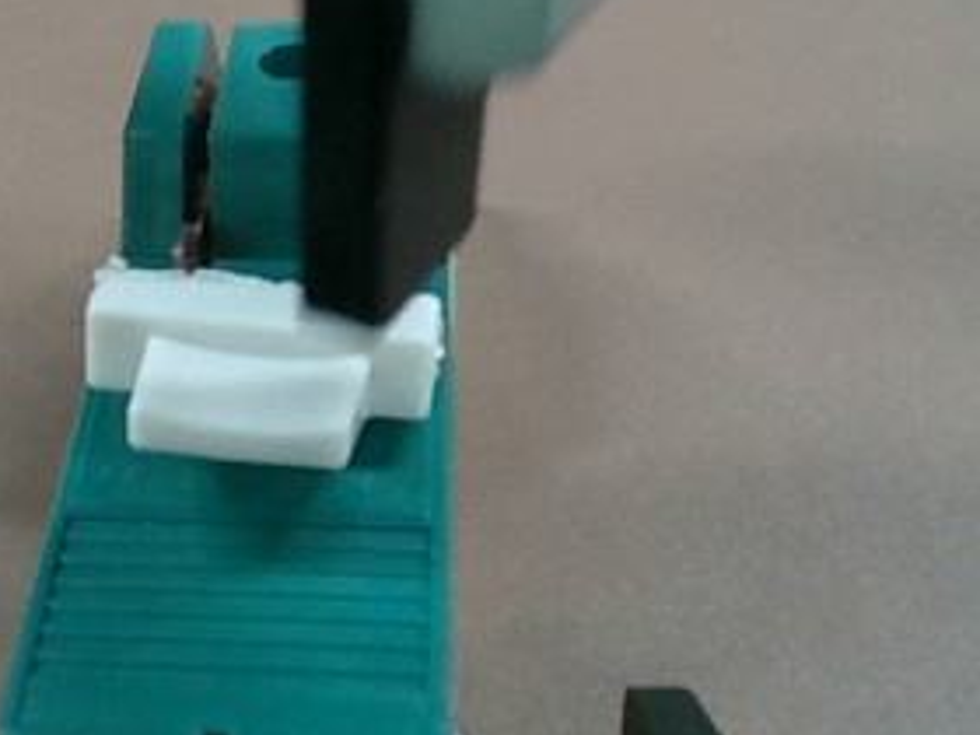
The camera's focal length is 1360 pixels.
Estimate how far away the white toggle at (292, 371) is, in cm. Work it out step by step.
Physical span ≈ 3.7 cm
Opposite edges: (87, 353), (432, 384)
Apparent span = √((432 − 87)² + (384 − 353)²) = 346 px
Depth = focal length × physical span / apparent span = 1360 × 3.7 / 346 = 14.5 cm
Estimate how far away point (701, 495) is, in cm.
18.4
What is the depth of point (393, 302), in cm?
13.5
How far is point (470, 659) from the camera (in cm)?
16.5
